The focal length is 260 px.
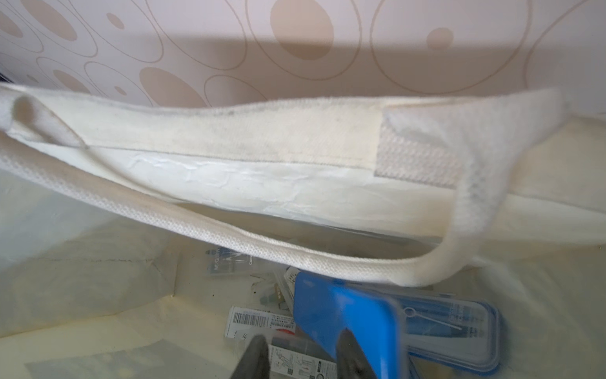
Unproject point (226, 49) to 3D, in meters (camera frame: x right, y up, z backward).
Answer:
(-0.079, 0.134, -0.273)

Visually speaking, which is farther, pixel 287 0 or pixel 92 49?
pixel 92 49

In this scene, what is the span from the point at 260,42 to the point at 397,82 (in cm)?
13.3

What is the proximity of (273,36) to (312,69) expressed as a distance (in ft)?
0.15

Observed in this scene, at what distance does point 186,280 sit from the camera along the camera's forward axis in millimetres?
354

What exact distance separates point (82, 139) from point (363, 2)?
192 millimetres

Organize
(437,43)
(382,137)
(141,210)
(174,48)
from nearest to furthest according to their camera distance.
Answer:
(382,137)
(141,210)
(437,43)
(174,48)

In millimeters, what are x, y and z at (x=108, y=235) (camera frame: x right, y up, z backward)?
(-187, -42, -249)

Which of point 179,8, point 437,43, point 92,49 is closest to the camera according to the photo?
point 437,43

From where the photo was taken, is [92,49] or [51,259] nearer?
[51,259]

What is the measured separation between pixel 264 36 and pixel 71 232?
0.23m

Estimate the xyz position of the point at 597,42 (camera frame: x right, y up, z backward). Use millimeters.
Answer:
(185, 86, -169)

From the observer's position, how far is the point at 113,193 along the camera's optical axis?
0.14 meters

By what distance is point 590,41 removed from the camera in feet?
0.56

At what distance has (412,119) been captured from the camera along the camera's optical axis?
0.07 meters

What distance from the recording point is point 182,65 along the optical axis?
1.046ft

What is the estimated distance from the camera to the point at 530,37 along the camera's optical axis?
17.8 centimetres

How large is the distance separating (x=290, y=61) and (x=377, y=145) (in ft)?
0.69

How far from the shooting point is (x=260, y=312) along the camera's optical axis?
296 mm

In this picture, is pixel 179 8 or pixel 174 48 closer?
pixel 179 8

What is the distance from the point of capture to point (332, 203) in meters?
0.12

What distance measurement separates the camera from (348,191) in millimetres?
109

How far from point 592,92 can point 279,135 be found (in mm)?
249
